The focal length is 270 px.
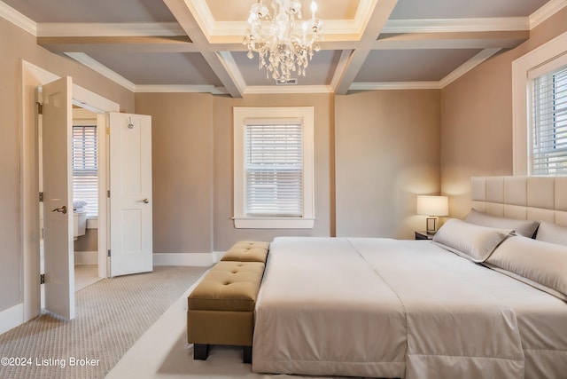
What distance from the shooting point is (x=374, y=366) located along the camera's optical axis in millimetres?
1504

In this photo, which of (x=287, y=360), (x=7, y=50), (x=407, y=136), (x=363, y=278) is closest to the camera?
(x=287, y=360)

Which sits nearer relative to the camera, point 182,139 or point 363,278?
point 363,278

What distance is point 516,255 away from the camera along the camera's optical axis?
191cm

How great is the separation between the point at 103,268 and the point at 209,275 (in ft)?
7.93

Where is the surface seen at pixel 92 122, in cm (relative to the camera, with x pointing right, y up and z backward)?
(-304, 107, -431)

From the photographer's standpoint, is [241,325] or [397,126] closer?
[241,325]

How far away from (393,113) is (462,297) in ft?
10.3

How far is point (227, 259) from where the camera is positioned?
2.51m

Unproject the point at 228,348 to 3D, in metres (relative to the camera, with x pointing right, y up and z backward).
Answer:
(-0.39, -1.12, -1.91)

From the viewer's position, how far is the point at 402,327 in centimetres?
147

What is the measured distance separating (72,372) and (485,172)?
13.5ft

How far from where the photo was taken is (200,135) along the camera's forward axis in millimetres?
4125

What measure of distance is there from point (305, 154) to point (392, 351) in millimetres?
3027

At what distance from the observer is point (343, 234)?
4.09m

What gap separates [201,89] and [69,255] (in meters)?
2.76

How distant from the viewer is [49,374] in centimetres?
173

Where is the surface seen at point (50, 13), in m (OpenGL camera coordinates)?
(-2.04, 1.53, -2.36)

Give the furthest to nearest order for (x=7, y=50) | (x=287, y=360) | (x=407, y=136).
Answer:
(x=407, y=136) → (x=7, y=50) → (x=287, y=360)

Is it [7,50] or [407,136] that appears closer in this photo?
[7,50]

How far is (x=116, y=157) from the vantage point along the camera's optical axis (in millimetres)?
3588

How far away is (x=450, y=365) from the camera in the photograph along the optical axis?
4.75ft

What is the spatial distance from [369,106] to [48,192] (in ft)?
13.2
